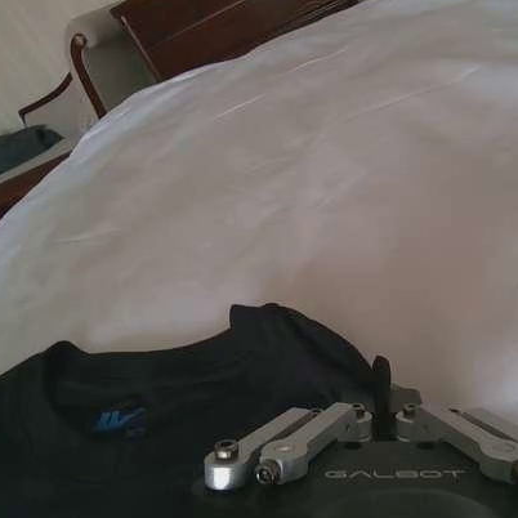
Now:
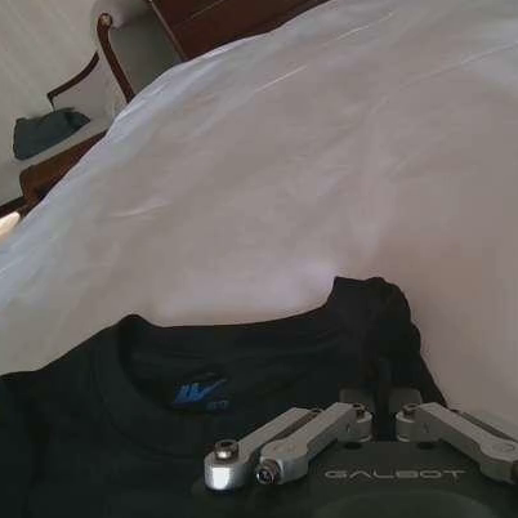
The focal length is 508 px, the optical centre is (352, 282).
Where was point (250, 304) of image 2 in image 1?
[177, 332]
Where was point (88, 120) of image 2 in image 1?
[60, 138]
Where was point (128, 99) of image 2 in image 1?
[98, 119]
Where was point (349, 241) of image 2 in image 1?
[275, 271]
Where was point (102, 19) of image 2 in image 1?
[76, 40]
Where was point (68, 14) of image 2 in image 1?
[42, 33]
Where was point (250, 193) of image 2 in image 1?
[193, 221]
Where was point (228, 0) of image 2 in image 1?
[203, 24]
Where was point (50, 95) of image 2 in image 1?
[22, 113]
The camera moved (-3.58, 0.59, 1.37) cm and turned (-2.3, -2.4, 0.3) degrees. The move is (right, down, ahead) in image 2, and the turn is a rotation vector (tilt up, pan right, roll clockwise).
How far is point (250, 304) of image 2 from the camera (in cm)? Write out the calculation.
Same point in image 1: (177, 332)
Lens distortion: small
Corrected for the turn = (177, 332) rotated by (2.3, 2.4, -0.3) degrees = (201, 312)
Shift in x = 201 - 250 = -49 px
Pixels from centre = 201 - 352 = -151 px
Depth = (focal length · move right - pixels from centre · move ahead) / shift = (508 · (-3.58) - (-151) · 1.37) / (-49) = (-1818.64 - (-206.87)) / (-49) = -1611.77 / (-49) = 32.9 cm
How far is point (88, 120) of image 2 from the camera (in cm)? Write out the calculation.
Same point in image 1: (60, 138)
Lens distortion: small
Corrected for the turn = (60, 138) rotated by (2.3, 2.4, -0.3) degrees = (84, 121)
Shift in x = 84 - 88 = -4 px, too small to triangulate
Estimated depth ≈ 325.6 cm
